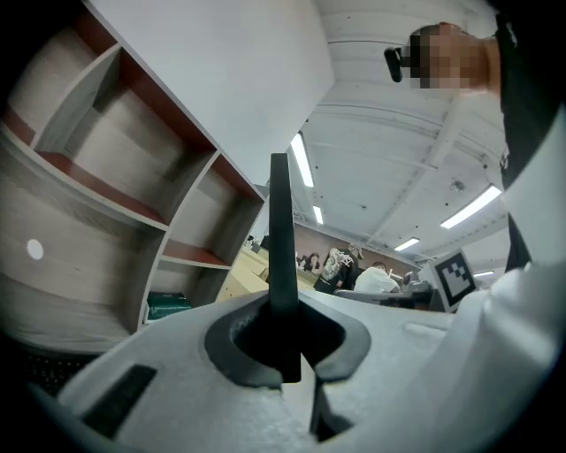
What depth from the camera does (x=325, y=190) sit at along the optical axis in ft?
10.28

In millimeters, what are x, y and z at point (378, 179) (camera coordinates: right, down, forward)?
(1669, -797, 1976)

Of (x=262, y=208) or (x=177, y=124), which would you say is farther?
(x=262, y=208)

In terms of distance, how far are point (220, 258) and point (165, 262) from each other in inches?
7.55

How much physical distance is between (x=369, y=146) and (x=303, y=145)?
954 mm

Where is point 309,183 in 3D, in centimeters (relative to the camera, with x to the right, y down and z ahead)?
(49.5, -76.7, 239.9)

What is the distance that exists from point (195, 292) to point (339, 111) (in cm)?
216.0

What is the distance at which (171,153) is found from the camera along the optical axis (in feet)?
0.88

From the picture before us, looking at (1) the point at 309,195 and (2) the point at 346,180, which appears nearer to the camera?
(2) the point at 346,180

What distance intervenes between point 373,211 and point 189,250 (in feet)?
11.72

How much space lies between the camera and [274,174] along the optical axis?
105mm

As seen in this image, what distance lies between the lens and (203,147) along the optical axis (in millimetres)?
276

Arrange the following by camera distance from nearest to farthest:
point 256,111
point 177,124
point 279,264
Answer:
1. point 279,264
2. point 177,124
3. point 256,111

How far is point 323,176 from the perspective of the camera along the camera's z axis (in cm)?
268.6

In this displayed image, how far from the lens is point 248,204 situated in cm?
51.0

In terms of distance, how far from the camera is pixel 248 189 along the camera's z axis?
446 mm

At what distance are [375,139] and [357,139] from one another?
246 millimetres

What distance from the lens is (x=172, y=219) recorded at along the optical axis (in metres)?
0.24

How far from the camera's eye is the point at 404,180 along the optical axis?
167.7 cm

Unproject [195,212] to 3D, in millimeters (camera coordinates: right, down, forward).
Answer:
(-291, -40, 397)

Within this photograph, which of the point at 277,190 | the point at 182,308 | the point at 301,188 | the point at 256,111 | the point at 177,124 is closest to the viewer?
the point at 277,190

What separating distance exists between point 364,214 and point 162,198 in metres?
3.82
